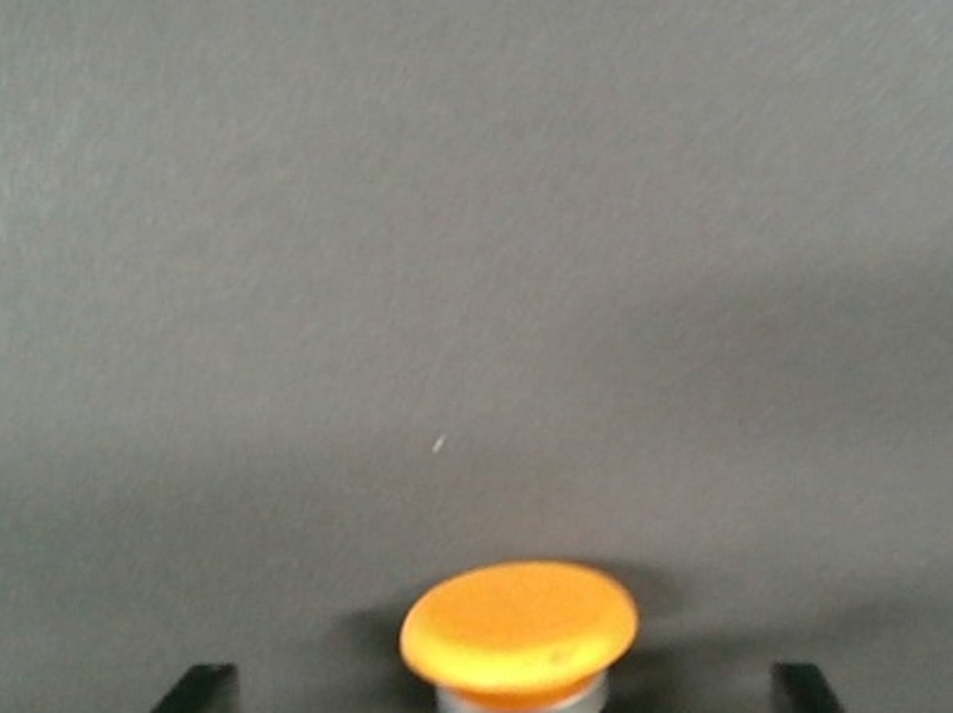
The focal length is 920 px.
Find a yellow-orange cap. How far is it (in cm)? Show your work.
Pixel: (512, 633)
Edge pixels: (402, 635), (633, 635)
Size in pixels = 633 - 402 = 231 px
Physical size: about 3.8 cm
Depth = focal length * physical size / size in pixels = 920 * 3.8 / 231 = 15.1 cm
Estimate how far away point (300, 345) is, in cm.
16.7
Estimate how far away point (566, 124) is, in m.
0.161
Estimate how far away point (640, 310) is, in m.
0.165
